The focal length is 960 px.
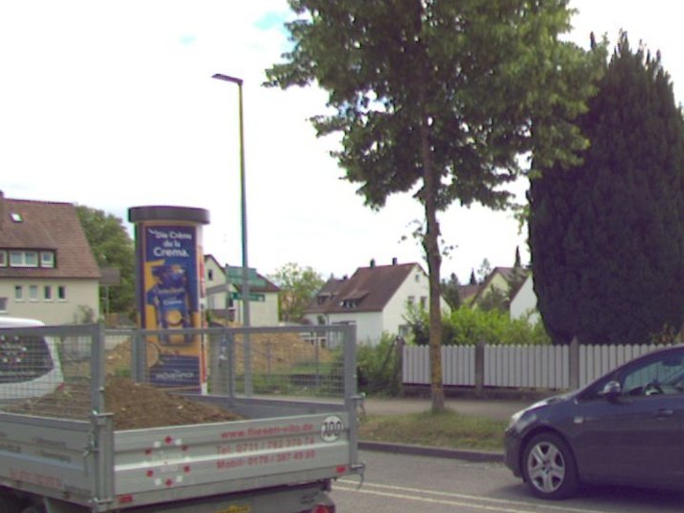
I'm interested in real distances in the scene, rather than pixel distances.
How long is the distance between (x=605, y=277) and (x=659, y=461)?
346 inches

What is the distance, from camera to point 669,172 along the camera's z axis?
16234 millimetres

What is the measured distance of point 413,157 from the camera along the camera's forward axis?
15937mm

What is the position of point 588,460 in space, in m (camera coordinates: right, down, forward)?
(2.23, 1.79, 8.37)

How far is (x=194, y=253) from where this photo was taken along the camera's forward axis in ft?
69.5

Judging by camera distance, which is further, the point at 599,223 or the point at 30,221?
the point at 30,221

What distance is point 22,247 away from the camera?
79.0 metres

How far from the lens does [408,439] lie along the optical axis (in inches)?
216

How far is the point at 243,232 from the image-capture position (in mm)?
17875

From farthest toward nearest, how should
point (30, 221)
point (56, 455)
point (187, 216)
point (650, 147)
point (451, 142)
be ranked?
point (30, 221) > point (187, 216) > point (650, 147) > point (451, 142) > point (56, 455)

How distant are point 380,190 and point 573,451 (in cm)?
815

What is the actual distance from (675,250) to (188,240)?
33.4 feet

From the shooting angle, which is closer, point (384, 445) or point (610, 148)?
point (384, 445)

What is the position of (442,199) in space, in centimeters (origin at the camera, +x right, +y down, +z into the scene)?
(172, -94, 1610)

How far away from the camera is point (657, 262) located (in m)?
16.0

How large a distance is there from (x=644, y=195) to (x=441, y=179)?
3562 mm

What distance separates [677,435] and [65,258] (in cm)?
7759

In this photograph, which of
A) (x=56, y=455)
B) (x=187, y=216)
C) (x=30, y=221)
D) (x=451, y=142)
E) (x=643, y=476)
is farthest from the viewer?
(x=30, y=221)

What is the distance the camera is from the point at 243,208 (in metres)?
17.9

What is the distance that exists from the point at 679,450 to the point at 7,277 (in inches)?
2948

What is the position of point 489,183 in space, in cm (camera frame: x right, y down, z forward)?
(235, -112, 1509)

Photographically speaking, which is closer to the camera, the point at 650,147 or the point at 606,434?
the point at 606,434

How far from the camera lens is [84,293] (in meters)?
80.7
